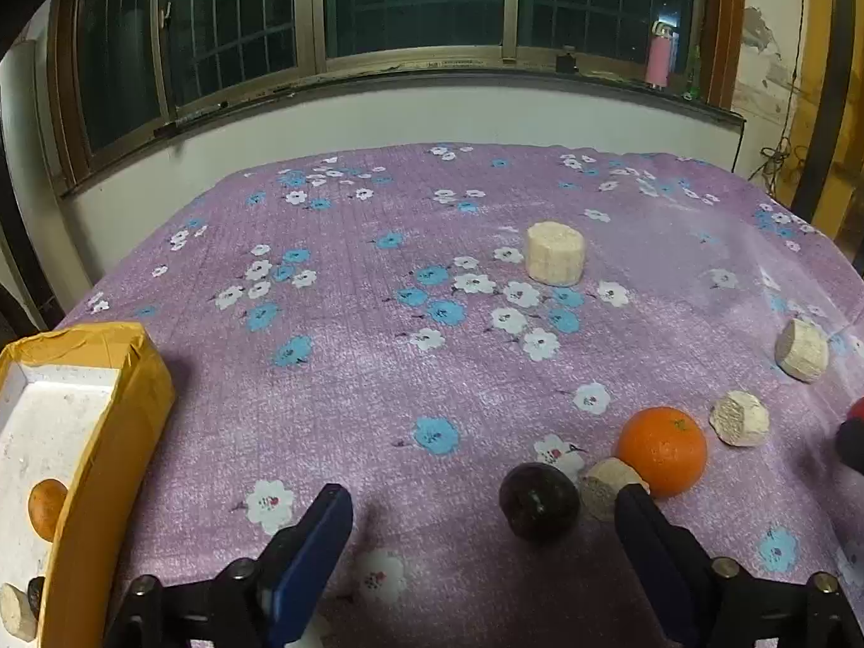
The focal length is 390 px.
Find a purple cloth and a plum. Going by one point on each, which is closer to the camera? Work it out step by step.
Purple cloth: at (488, 347), depth ≈ 18.6 cm
Plum: at (539, 501), depth ≈ 11.5 cm
Comparison: 11.5 < 18.6
Answer: plum
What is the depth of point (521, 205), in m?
0.31
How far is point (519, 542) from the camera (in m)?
0.12
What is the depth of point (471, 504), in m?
0.13
